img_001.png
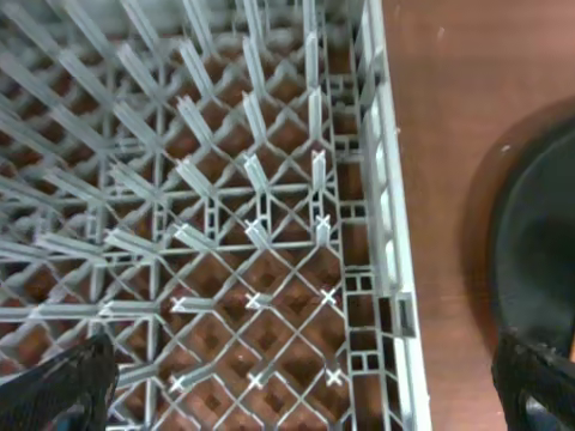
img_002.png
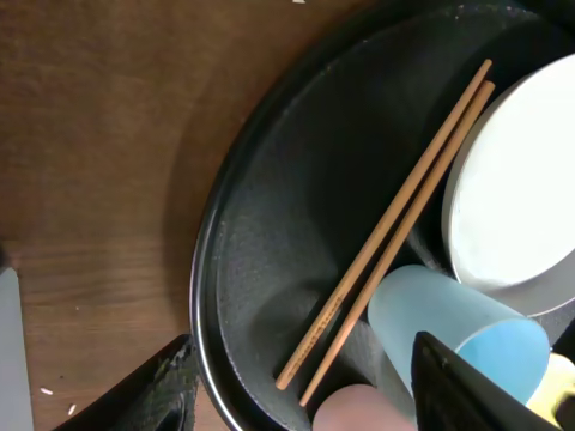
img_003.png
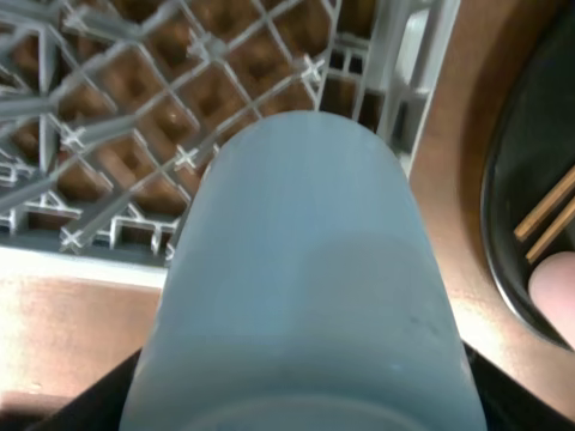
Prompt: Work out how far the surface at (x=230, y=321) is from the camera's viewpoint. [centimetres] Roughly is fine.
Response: approximately 6 centimeters

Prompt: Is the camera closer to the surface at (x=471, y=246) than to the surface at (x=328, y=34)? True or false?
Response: false

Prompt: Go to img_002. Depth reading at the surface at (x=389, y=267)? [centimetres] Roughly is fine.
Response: approximately 25 centimeters

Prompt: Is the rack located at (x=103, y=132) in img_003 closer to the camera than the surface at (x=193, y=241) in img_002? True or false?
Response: false

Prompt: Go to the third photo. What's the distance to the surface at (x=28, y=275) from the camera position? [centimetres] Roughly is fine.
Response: approximately 31 centimeters

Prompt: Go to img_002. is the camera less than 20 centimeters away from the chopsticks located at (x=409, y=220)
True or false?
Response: false

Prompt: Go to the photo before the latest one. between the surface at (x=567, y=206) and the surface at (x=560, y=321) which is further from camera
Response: the surface at (x=560, y=321)

